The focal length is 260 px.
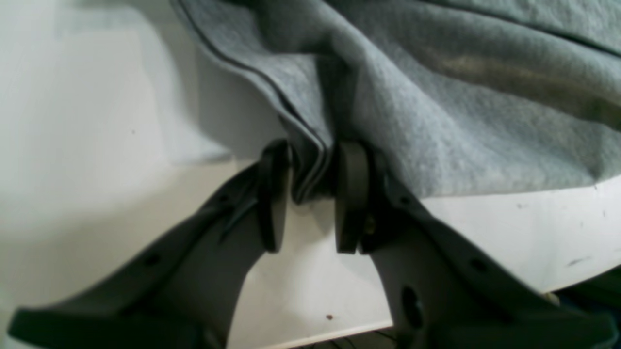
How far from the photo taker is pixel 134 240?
0.411 feet

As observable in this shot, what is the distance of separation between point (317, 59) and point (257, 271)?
0.10 meters

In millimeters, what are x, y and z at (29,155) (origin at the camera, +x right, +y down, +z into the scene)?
(-137, -11, 124)

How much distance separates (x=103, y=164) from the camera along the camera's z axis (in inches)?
4.94

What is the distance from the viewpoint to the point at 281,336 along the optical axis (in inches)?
5.25

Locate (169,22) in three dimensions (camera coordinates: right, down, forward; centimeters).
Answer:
(-7.1, -7.5, 12.7)

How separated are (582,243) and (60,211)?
11.11 inches

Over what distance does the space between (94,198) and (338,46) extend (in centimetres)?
13.4

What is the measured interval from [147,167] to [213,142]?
0.110 feet

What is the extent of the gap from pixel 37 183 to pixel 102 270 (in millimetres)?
53

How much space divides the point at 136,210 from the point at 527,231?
21.0cm

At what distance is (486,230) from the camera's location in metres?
0.15

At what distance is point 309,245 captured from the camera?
0.442 feet

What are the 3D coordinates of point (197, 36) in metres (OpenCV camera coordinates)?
(-0.049, -0.059, 0.109)

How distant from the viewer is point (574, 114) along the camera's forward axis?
0.432 feet

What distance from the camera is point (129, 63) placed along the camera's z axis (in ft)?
0.41

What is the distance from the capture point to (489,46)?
0.397ft

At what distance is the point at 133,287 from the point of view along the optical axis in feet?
0.17
